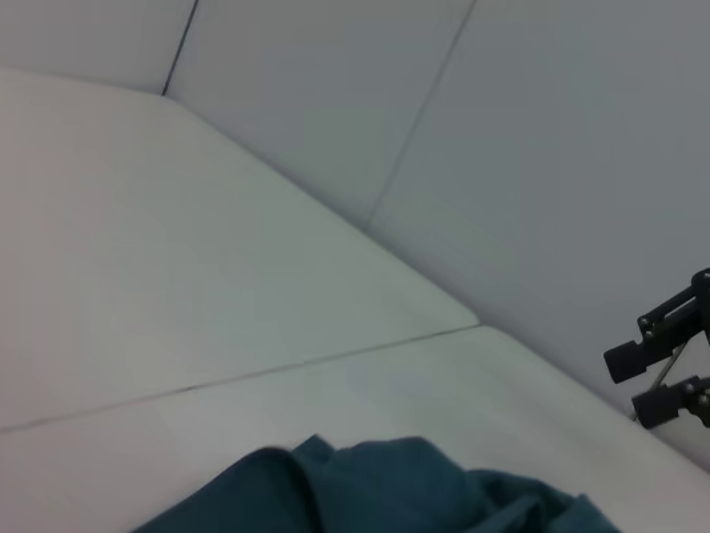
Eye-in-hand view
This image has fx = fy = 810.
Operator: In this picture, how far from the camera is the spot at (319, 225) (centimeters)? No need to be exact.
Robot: 96 cm.
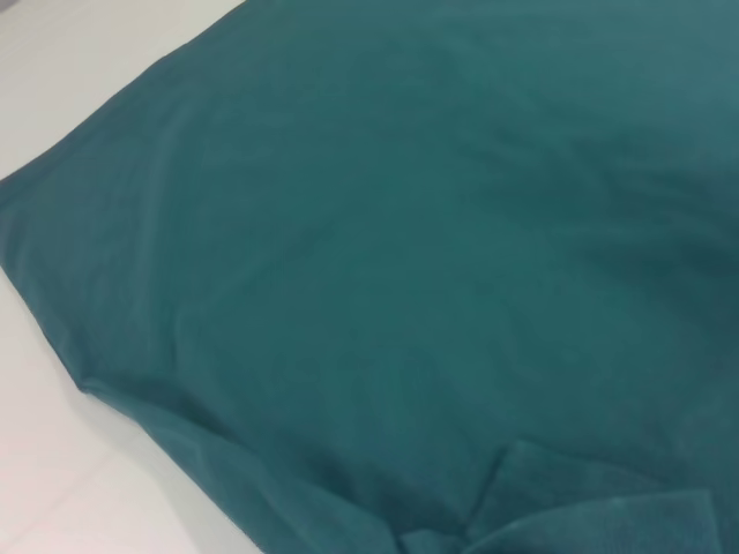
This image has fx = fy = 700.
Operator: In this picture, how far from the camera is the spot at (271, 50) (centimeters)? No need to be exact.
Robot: 51 cm.
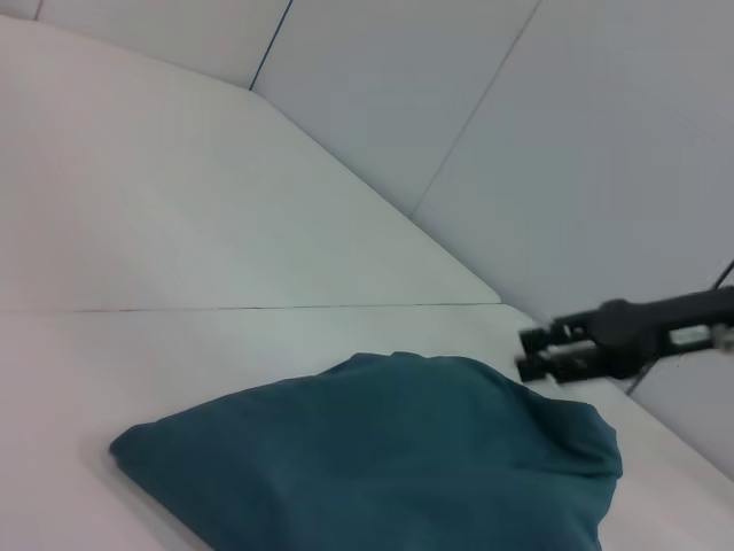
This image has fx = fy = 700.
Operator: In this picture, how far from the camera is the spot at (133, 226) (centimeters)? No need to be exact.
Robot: 55 cm.
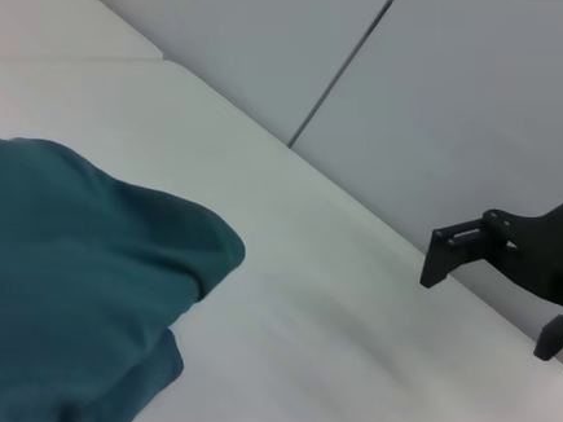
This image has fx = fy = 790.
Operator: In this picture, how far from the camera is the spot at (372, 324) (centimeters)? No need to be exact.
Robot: 65 cm.
